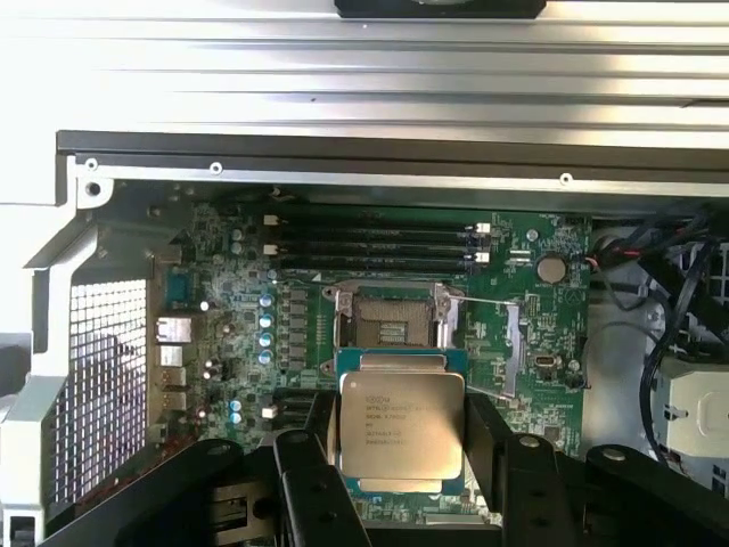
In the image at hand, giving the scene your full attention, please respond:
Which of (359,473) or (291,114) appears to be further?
(291,114)

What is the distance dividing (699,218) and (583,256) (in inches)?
2.94

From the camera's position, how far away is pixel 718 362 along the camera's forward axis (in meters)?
0.27

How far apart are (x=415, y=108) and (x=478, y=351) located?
0.21 metres

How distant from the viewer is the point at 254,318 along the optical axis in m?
0.33

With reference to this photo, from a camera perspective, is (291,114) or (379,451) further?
(291,114)

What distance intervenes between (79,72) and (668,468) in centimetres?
22.5

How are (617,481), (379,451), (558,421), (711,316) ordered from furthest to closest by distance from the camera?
(558,421), (711,316), (379,451), (617,481)

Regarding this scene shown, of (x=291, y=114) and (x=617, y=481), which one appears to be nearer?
(x=617, y=481)

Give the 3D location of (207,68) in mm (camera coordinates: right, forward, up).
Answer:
(-59, 169, 80)

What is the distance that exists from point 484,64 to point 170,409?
29.8cm

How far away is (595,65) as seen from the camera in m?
0.16

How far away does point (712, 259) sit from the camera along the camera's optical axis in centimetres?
30.5

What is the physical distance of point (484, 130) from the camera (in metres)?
0.17

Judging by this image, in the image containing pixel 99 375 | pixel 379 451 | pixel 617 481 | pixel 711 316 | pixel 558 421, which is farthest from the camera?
pixel 558 421

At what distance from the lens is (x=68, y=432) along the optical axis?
0.21 m

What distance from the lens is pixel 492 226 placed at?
1.087ft

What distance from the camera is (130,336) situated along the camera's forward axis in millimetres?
276

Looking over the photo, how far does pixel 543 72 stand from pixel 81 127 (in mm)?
179

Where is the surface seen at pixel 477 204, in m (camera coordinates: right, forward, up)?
(0.079, 0.312, 0.052)

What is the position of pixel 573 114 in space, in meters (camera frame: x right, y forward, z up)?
(0.079, 0.166, 0.062)

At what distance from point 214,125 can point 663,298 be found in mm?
334

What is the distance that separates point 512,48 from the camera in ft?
0.54
